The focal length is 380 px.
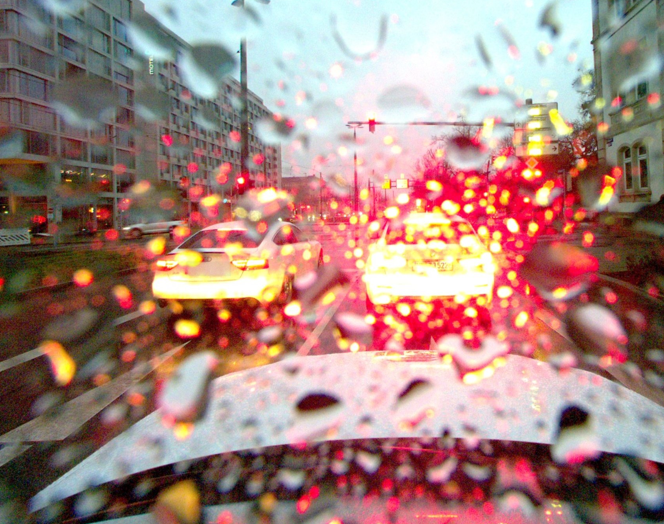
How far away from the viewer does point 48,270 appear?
12158mm

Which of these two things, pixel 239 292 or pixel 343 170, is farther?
pixel 343 170

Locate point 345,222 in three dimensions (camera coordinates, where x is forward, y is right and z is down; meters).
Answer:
(45.10, 1.81, -4.66)

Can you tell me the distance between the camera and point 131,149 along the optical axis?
6090 centimetres

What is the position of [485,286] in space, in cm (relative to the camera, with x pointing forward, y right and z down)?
(473, 199, 32)

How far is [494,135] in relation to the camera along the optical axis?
14.9m

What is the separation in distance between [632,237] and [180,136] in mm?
70475

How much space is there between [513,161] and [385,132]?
53.6 meters

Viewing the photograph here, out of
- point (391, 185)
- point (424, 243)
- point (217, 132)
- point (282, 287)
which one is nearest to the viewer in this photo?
point (424, 243)

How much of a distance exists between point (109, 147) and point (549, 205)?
75.0 m

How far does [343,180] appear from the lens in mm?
44539

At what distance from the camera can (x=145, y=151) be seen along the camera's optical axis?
63212 millimetres

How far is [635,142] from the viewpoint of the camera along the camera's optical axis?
512 inches

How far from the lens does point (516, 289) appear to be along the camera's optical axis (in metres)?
4.56

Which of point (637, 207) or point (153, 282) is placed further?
point (637, 207)

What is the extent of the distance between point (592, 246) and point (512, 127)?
19.4 ft

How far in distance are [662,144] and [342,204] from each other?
1544 inches

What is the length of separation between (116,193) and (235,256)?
200ft

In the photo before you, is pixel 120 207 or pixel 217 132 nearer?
pixel 120 207

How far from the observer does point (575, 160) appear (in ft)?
45.4

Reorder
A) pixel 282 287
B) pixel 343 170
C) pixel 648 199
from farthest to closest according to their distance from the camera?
pixel 343 170 → pixel 648 199 → pixel 282 287

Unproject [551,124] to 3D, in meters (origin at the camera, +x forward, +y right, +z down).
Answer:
(14.00, 9.15, -5.59)

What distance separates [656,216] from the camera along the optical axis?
40.5 ft
